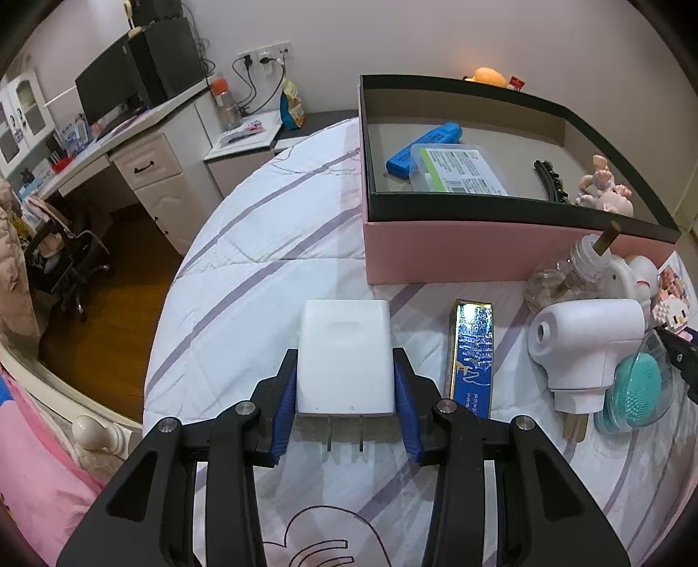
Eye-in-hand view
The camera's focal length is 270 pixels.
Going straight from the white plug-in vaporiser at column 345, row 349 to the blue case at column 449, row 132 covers 0.214 metres.
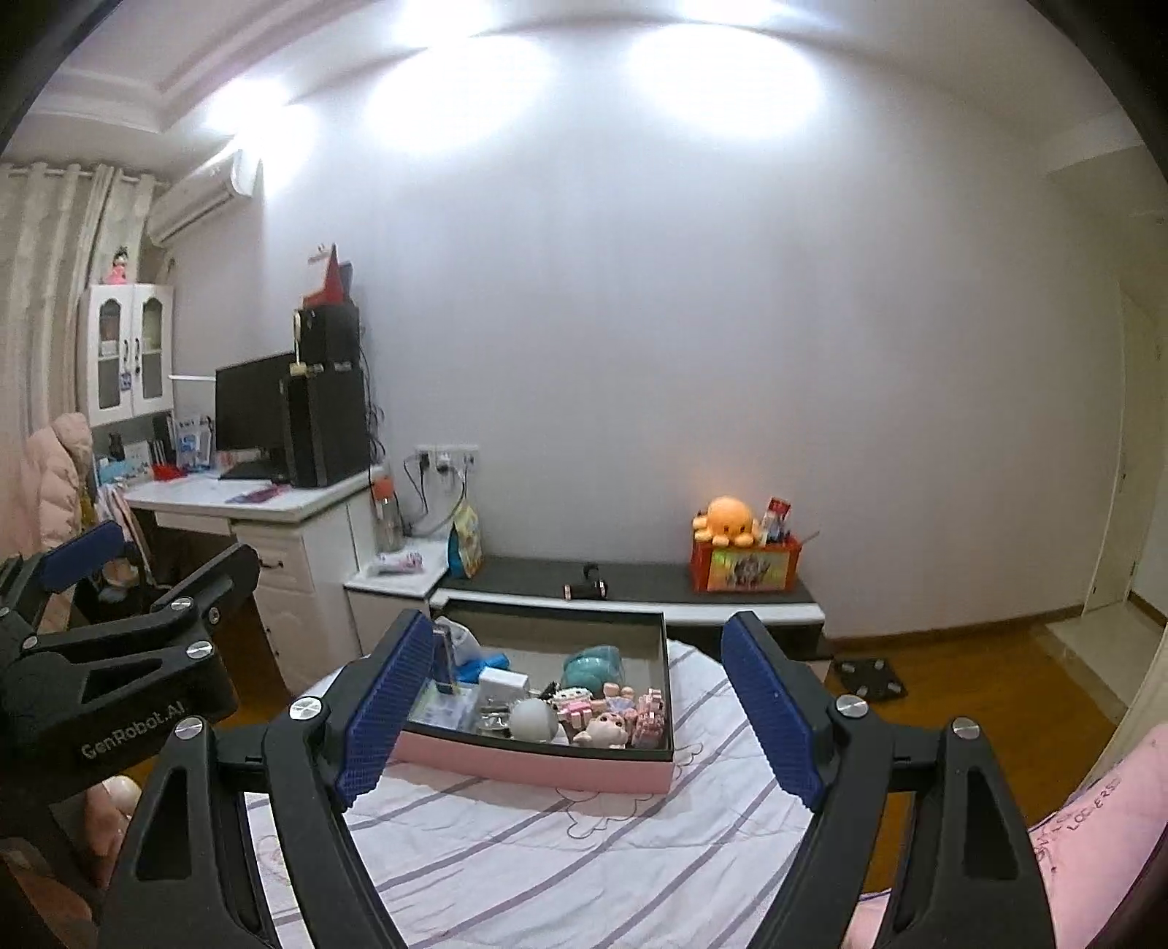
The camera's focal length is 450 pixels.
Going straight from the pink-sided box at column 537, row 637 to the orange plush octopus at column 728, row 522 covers 0.873 metres.
